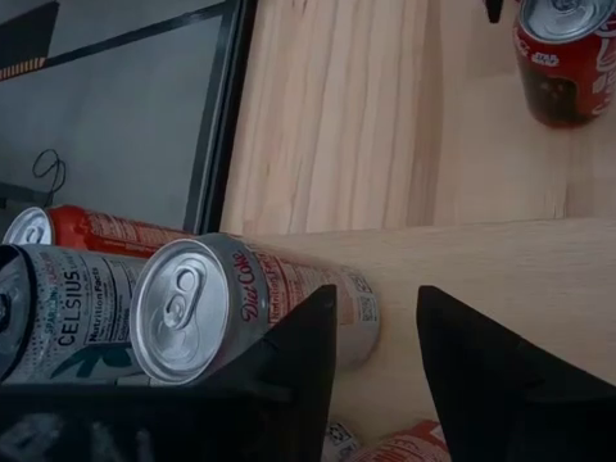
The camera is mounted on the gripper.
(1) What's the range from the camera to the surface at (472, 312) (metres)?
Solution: 0.085 m.
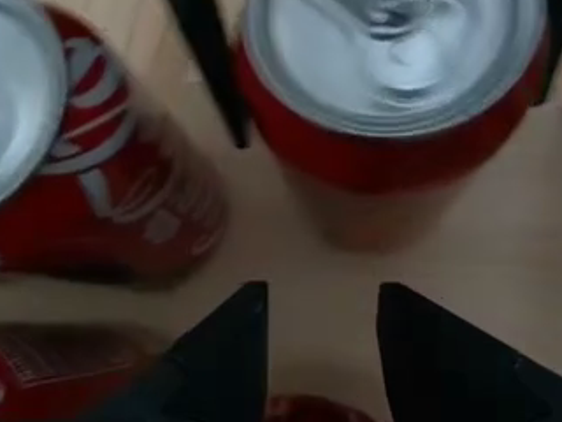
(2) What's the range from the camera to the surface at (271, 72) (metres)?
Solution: 0.112 m.
